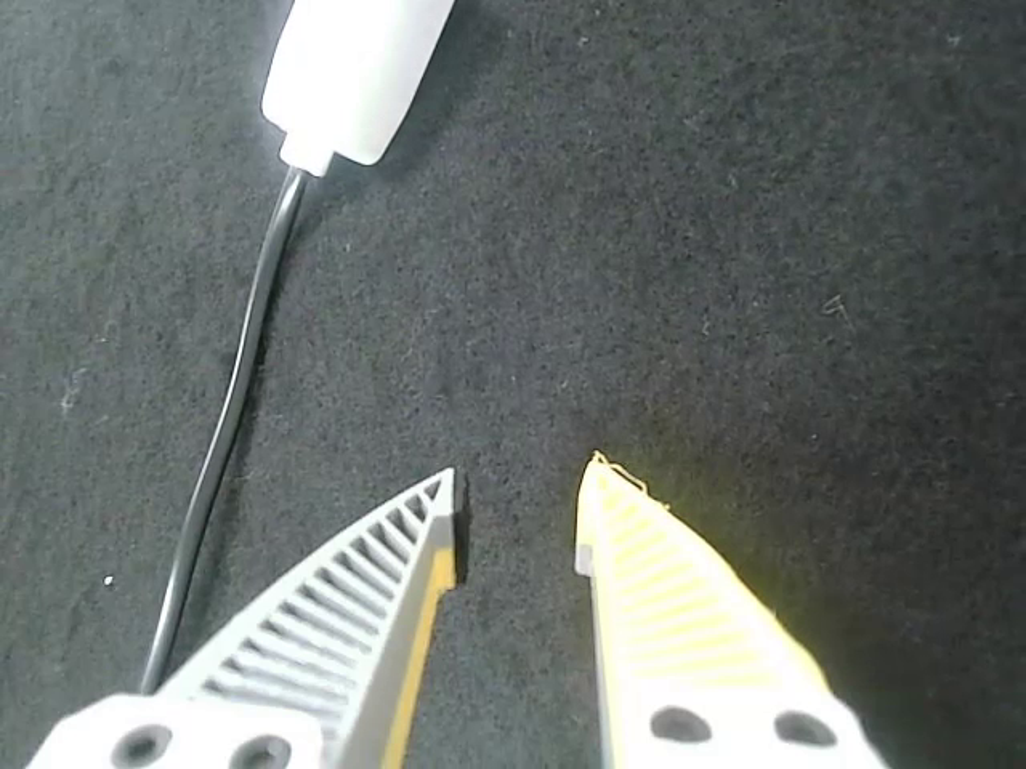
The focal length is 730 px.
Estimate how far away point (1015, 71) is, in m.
0.138
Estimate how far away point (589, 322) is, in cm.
15.8
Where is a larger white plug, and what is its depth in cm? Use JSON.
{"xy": [350, 56], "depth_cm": 16.8}
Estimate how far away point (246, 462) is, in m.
0.182
